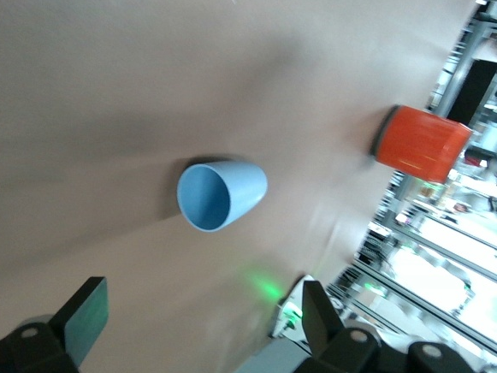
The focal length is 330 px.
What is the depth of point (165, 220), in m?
0.404
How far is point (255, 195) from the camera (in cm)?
41.1
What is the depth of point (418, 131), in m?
0.895
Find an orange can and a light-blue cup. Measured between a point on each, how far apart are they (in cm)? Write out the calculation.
Orange can: pixel (420, 143), depth ≈ 88.8 cm
Light-blue cup: pixel (218, 192), depth ≈ 42.9 cm
Offset across the image ≈ 54.4 cm
Depth offset = 88.8 − 42.9 = 45.9 cm
Total distance = √(offset across the image² + depth offset²) = √(54.4² + 45.9²) = 71.2 cm
